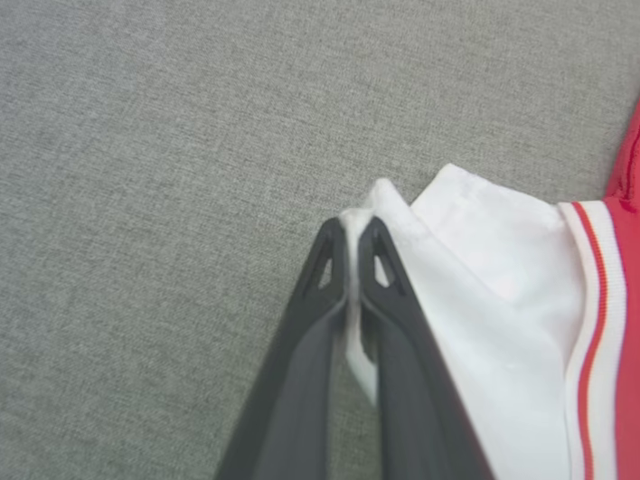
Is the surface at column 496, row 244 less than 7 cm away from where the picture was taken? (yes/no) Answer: No.
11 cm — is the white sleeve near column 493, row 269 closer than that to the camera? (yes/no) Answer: No.
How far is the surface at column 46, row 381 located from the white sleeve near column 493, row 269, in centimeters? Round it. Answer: Looks like 15 cm.
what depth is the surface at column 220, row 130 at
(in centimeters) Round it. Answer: 17 cm, roughly.
